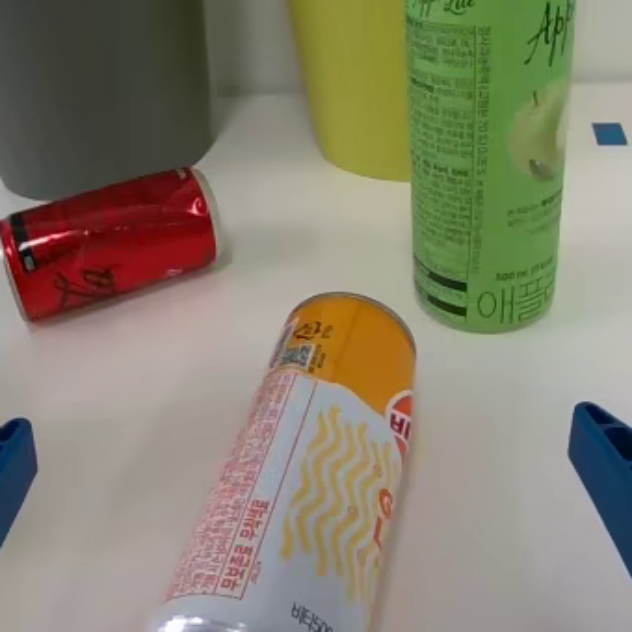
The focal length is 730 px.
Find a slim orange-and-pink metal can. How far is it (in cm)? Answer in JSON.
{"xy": [300, 515], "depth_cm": 18.8}
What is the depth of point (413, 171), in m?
0.310
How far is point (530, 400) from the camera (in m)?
0.283
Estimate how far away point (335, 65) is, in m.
0.441
